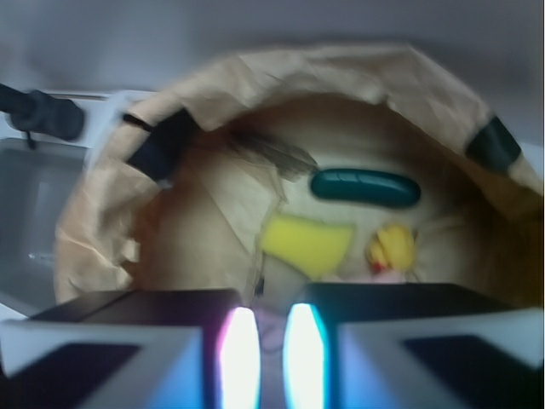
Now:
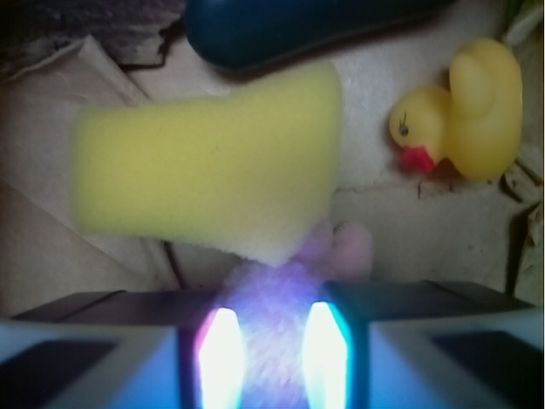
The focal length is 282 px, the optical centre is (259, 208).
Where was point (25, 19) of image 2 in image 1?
[252, 144]
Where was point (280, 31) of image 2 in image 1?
[341, 196]
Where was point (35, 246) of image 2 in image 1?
[207, 225]
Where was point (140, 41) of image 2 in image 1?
[288, 168]
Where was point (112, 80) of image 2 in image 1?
[275, 182]
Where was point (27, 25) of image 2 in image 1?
[251, 146]
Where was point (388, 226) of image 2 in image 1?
[356, 277]
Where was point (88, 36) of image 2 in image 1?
[274, 164]
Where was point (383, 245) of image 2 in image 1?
[351, 284]
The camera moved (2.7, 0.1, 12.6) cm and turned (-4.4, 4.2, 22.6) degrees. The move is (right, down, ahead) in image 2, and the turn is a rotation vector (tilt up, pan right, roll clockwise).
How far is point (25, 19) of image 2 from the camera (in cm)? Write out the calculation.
Same point in image 1: (252, 144)
Lens distortion: too large to triangulate
Depth by eye ~ 6.9 cm
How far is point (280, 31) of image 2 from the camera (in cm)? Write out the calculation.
Same point in image 1: (341, 196)
Lens distortion: too large to triangulate
Depth by eye ~ 6.6 cm
